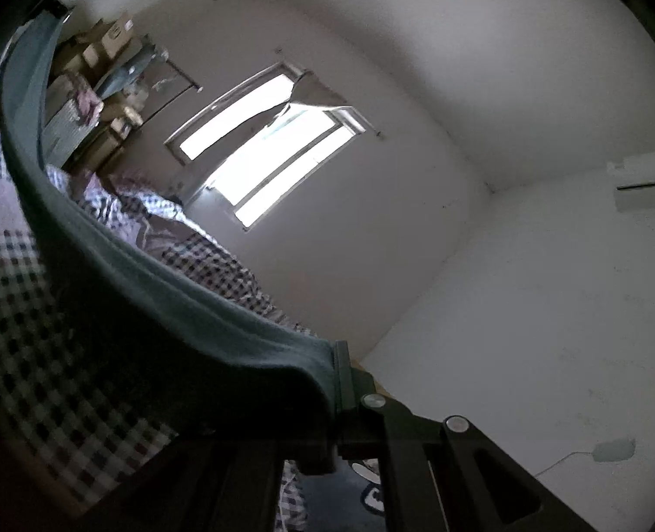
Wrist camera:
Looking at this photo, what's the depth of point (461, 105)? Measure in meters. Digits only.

1.648

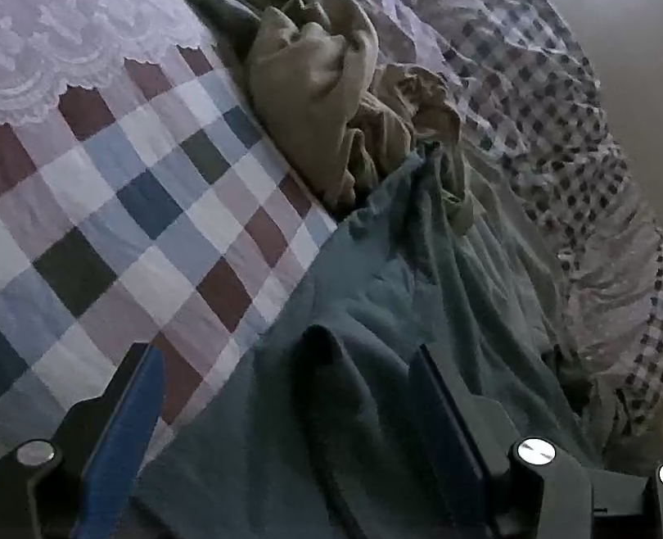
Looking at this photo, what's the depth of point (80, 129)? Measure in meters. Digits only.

0.178

